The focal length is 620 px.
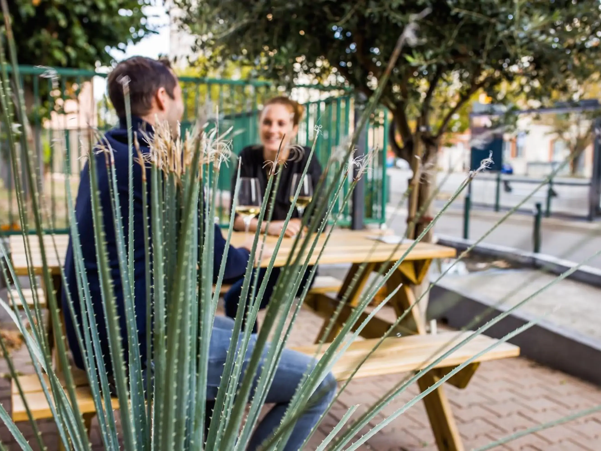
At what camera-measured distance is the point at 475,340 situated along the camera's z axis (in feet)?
8.95

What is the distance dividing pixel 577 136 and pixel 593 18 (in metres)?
3.18

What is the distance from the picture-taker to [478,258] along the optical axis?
7.96 meters

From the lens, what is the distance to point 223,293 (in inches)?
187

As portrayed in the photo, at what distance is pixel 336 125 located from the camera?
603 centimetres

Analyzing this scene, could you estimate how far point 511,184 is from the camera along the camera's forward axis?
16480 mm

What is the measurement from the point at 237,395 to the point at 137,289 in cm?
118

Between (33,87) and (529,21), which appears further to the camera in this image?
(33,87)

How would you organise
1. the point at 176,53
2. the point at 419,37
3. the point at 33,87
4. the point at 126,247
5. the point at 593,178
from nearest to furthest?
the point at 126,247 < the point at 419,37 < the point at 176,53 < the point at 33,87 < the point at 593,178

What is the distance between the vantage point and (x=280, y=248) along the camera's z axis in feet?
9.52

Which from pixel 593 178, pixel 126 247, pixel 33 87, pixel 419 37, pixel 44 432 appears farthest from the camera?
pixel 593 178

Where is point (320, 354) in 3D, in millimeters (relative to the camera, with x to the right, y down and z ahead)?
(75, 485, 2324)

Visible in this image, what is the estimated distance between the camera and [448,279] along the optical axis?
564 centimetres

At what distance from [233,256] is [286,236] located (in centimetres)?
106

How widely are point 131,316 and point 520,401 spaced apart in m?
3.09

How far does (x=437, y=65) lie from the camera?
13.4 feet

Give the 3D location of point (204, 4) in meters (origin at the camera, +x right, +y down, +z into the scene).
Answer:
(-0.67, -1.53, 4.29)

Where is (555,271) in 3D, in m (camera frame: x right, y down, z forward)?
(2.66, 0.48, 6.42)

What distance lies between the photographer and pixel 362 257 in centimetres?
283

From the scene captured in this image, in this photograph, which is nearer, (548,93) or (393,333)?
(393,333)

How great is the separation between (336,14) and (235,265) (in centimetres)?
233

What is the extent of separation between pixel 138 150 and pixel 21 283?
4.99 metres

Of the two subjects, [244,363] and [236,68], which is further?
[236,68]
